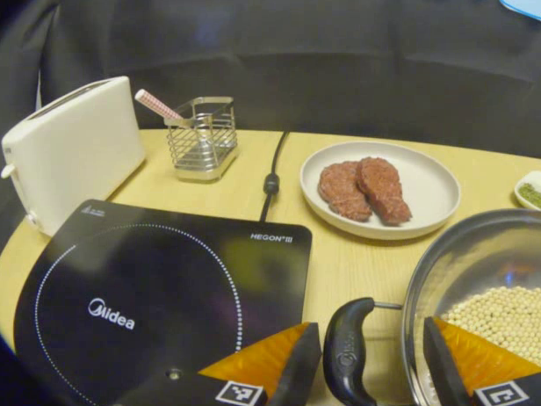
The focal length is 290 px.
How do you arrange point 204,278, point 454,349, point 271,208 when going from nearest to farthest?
1. point 454,349
2. point 204,278
3. point 271,208

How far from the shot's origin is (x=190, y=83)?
0.554 m

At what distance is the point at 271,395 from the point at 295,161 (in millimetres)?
409

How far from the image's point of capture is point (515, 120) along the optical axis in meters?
0.403

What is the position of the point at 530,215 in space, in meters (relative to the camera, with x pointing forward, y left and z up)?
(0.171, -0.227, -0.016)

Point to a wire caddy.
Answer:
[203,138]

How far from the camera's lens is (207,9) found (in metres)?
0.434

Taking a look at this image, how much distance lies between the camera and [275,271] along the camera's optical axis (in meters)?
0.208

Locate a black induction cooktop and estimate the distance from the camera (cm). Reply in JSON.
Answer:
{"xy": [155, 293], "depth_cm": 19.9}

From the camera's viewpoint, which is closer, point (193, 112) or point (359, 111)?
point (193, 112)

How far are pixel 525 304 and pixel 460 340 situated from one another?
154 millimetres

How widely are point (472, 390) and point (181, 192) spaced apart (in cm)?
41.8

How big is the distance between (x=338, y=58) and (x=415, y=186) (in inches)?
12.49

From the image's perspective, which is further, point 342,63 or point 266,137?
point 266,137

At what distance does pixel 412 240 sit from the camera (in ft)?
0.928

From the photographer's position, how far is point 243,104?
22.15 inches

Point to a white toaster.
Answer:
(71, 151)

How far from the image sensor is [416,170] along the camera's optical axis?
1.217 ft

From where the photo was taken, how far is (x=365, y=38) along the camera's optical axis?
416mm

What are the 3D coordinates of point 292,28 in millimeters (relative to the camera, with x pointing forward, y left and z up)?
(438, -8, 366)
